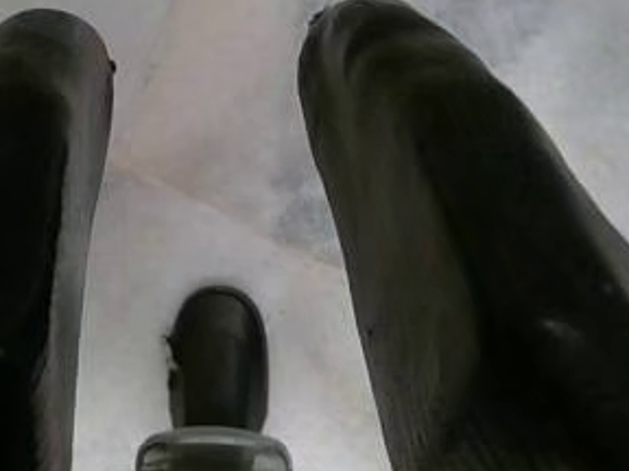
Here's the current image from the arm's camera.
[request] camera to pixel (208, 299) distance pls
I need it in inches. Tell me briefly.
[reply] In camera coordinates, pixel (208, 299) has a depth of 25.4 inches.
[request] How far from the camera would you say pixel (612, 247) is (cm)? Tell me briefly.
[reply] Relative to the camera, pixel (612, 247) sits at a depth of 8.1 centimeters.
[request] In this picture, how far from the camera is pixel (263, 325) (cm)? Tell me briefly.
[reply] Along the camera's viewing axis, pixel (263, 325) is 65.5 centimeters out.
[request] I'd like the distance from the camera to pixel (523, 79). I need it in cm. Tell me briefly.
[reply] The estimated depth of pixel (523, 79) from the camera is 65.9 centimeters.
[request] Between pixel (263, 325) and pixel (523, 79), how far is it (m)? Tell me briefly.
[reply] Pixel (523, 79) and pixel (263, 325) are 0.259 meters apart.
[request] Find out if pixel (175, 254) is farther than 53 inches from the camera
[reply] No.
